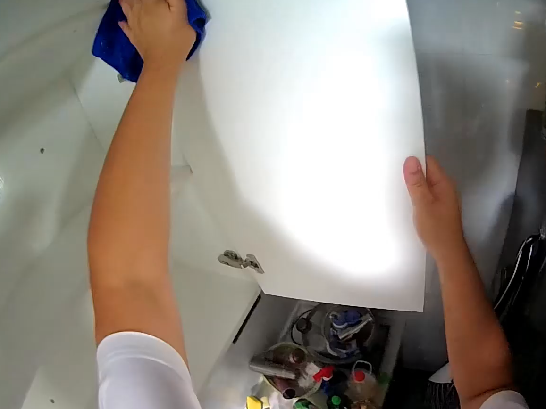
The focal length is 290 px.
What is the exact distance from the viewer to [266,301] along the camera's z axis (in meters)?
1.20

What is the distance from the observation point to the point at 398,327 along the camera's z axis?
1171 mm

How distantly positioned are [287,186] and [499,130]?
0.53 metres

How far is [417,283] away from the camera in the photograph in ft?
1.47

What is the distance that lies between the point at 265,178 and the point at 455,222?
11.09 inches

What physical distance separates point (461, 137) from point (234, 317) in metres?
0.70

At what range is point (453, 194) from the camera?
32.0 cm

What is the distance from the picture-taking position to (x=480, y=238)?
705 millimetres

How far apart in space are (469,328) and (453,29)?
2.137ft

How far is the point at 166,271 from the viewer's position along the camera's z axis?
0.27 m

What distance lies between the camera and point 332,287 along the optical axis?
1.753 feet

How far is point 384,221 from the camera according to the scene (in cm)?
40.2

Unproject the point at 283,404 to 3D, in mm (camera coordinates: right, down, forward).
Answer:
(6, 903, 1096)

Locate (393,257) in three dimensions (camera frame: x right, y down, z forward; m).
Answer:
(0.193, 0.086, 0.434)

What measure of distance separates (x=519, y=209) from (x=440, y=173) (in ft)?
1.67

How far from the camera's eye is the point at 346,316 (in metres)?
1.17

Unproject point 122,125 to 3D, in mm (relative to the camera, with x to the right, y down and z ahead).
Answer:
(-167, -86, 277)

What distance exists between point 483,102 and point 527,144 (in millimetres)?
159
